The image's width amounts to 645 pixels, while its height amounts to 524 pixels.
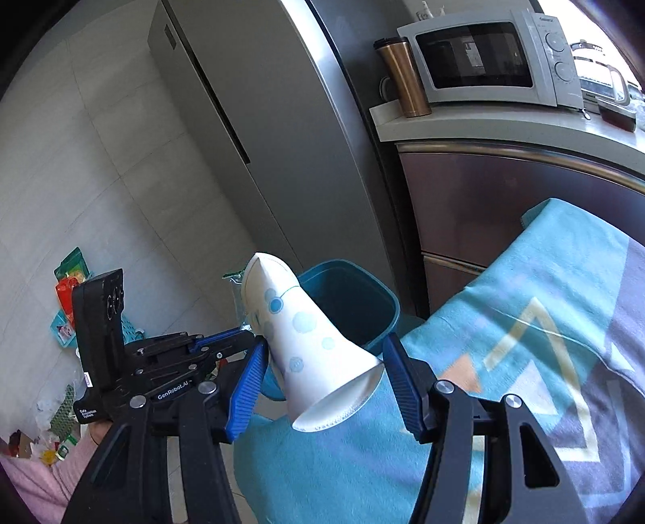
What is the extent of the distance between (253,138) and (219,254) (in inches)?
30.76

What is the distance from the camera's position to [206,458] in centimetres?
4.4

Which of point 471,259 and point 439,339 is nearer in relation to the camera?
point 439,339

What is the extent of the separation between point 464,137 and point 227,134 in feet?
2.566

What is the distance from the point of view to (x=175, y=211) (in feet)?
3.506

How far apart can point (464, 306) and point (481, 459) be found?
12.2cm

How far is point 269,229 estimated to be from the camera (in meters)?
1.098

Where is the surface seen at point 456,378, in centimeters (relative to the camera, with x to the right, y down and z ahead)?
(9.1, 6.9, 14.3)

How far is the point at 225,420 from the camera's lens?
0.063 metres

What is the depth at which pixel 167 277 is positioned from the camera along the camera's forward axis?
1132 mm

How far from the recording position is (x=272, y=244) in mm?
1200

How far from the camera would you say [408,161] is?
498 millimetres

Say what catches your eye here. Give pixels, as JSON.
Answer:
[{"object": "tabletop", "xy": [544, 323]}]

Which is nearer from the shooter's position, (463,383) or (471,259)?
(463,383)

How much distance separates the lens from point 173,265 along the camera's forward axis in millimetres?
1139

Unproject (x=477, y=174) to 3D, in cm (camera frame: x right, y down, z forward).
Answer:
(30.9, -21.0, 39.5)

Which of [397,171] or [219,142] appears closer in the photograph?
[397,171]

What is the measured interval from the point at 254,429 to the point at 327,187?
1.891 feet
